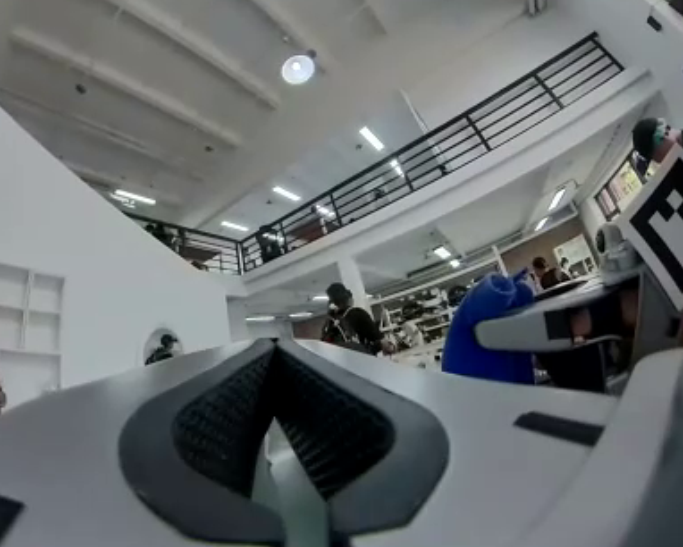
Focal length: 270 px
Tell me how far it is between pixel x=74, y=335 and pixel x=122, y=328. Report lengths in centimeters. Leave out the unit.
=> 43
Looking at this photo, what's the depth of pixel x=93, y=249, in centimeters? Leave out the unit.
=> 171
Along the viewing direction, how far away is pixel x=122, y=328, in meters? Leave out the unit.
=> 1.90
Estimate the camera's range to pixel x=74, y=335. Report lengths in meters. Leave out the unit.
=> 1.50
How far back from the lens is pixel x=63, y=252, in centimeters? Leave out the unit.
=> 146
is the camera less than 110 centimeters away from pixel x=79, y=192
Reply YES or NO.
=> NO.
